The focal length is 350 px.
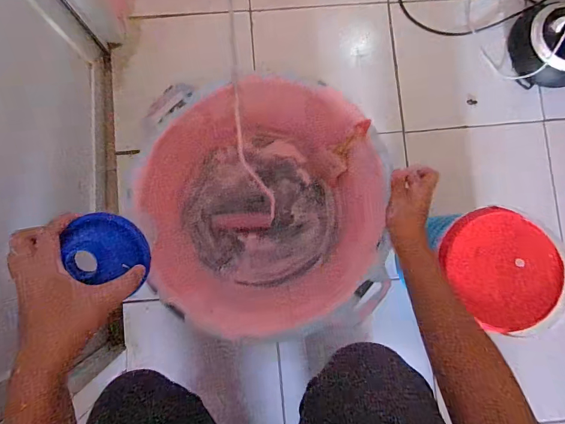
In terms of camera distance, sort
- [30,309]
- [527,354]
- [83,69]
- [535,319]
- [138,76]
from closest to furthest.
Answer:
1. [30,309]
2. [535,319]
3. [83,69]
4. [138,76]
5. [527,354]

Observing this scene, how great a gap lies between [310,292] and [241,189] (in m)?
0.254

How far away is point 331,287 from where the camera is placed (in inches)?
28.15

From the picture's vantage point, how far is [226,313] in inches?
27.77

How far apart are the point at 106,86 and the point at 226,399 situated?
2.294ft

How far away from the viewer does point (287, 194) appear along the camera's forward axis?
0.727m

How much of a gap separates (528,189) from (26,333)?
35.59 inches

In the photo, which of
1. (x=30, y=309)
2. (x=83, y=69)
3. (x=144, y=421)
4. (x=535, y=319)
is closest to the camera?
(x=30, y=309)

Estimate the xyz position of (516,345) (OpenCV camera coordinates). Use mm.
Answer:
(536, 305, 841)

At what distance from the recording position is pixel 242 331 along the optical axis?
71.2 centimetres

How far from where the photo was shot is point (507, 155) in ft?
2.510

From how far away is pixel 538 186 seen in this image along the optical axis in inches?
30.69

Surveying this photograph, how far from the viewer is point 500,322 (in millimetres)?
532

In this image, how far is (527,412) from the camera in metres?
0.397

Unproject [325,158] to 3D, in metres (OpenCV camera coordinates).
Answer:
(0.081, -0.103, 0.678)

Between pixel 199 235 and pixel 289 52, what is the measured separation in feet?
1.428

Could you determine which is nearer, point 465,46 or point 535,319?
point 535,319

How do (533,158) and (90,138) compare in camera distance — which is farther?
(533,158)

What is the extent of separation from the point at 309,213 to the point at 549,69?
1.920 ft

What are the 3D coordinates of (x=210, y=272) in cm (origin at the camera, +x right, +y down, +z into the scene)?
(-14.6, 12.2, 69.9)

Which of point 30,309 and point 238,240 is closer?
point 30,309

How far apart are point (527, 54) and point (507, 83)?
0.062 m

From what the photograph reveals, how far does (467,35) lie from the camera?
0.760 metres
